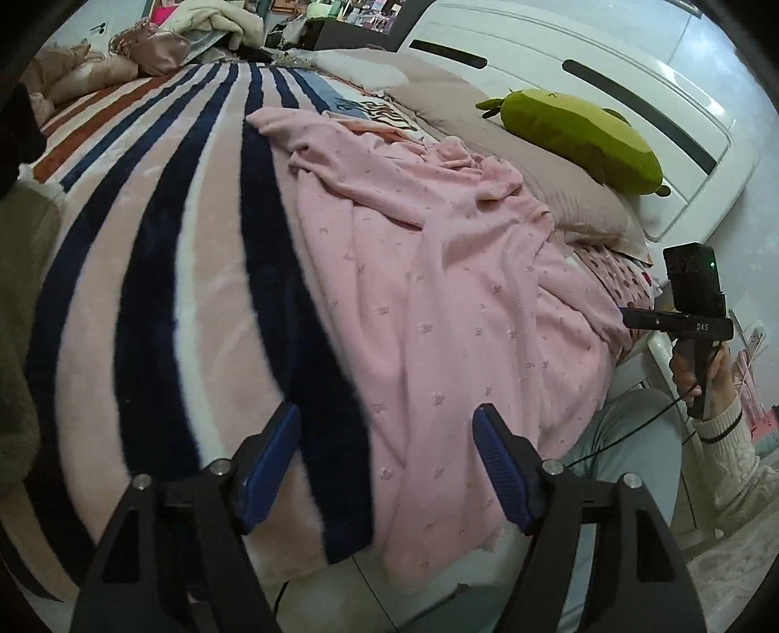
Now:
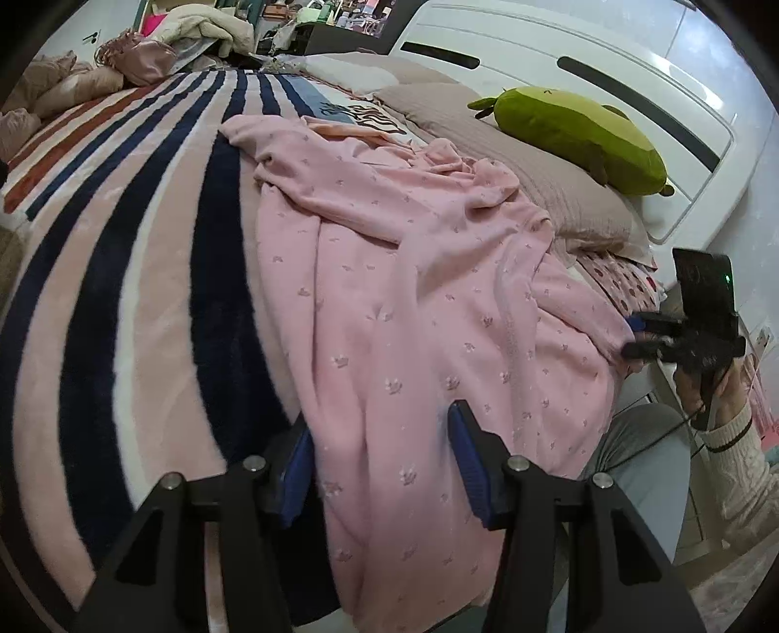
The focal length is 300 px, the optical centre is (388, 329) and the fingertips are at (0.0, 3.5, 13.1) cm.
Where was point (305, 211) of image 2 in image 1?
[338, 195]
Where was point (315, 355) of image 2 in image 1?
[360, 305]
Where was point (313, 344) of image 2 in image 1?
[358, 296]
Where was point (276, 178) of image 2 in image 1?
[313, 165]
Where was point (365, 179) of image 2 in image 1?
[391, 170]
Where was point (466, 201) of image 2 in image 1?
[476, 194]
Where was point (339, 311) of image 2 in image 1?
[378, 273]
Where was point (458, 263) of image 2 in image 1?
[471, 244]
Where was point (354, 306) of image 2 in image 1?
[390, 270]
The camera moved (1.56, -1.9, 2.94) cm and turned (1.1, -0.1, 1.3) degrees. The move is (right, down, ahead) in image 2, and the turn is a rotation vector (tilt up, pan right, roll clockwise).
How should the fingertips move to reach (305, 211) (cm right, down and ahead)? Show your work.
Match in image 1: (338, 195)
Lens distortion: too large to triangulate
Depth ≈ 18.4 cm
Right of the camera ≈ -5.6 cm
Down from the camera ≈ -7.9 cm
From the fingertips = (right, down, depth) - fingertips = (-5.6, -7.9, 18.4) - (0.0, 3.5, 13.1) = (-5.6, -11.4, 5.3) cm
Between the fingers? no
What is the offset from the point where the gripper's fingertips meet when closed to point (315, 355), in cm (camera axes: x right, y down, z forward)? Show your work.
Match in image 1: (360, 305)
Lens distortion: small
With the camera's turn undone = (360, 305) rotated by (-1.1, 0.1, -1.3) degrees = (360, 311)
Parallax in x = 360 - 315 = 45 px
Pixels from centre = 360 - 388 = -28 px
Depth = (focal length · move right - pixels from centre · move ahead) / parallax = (300 · 1.56 - (-28) · 2.94) / 45 = (468 - (-82.32)) / 45 = 550.32 / 45 = 12.2 cm
Right of the camera = (x - centre x) · depth / focal length = (315 - 388) · 12.2 / 300 = -3.0 cm
Down from the camera = (y - centre y) · depth / focal length = (355 - 329) · 12.2 / 300 = 1.1 cm
From the fingertips = (right, down, depth) - fingertips = (-3.0, 1.1, 12.2) - (0.0, 3.5, 13.1) = (-3.0, -2.4, -0.9) cm
Between the fingers? no
